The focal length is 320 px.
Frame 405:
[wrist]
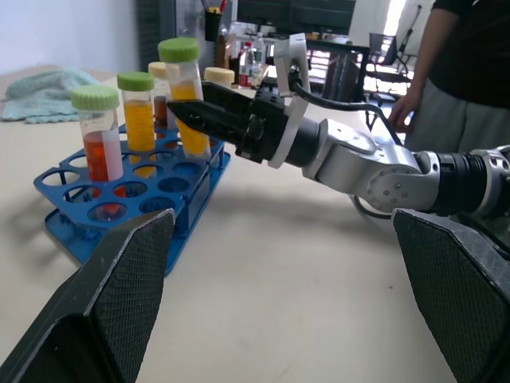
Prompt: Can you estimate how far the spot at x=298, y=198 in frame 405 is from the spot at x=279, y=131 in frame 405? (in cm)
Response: 10.2

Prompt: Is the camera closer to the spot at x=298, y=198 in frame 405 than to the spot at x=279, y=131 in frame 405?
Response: no

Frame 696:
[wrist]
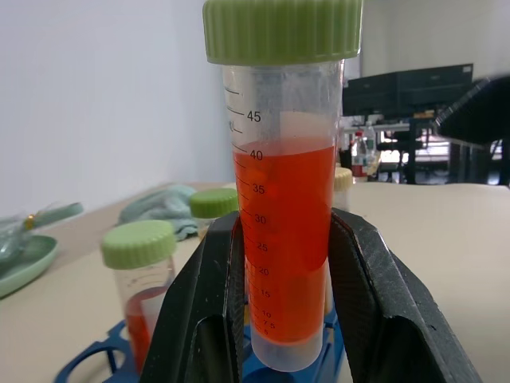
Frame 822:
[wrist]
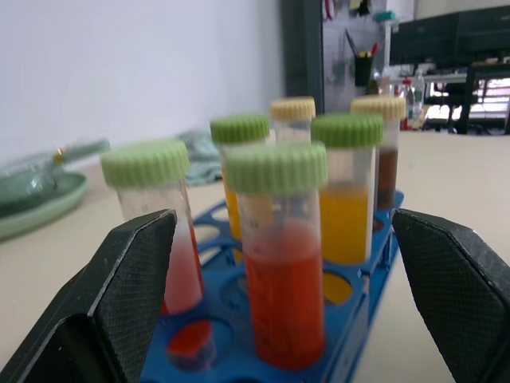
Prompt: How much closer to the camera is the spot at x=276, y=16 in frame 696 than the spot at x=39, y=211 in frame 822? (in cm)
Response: 28.9

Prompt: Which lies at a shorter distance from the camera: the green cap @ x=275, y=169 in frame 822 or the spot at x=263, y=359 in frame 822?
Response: green cap @ x=275, y=169 in frame 822

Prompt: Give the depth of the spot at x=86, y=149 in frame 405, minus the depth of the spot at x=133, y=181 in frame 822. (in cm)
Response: 13.8

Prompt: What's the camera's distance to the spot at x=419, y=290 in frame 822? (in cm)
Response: 8.5

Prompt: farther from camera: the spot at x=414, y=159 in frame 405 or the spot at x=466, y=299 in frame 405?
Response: spot at x=414, y=159 in frame 405

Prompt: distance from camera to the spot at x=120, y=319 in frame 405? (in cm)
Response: 6.5

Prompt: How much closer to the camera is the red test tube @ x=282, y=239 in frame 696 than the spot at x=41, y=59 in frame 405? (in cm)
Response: 69.0

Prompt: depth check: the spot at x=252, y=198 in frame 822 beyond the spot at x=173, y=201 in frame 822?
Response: no

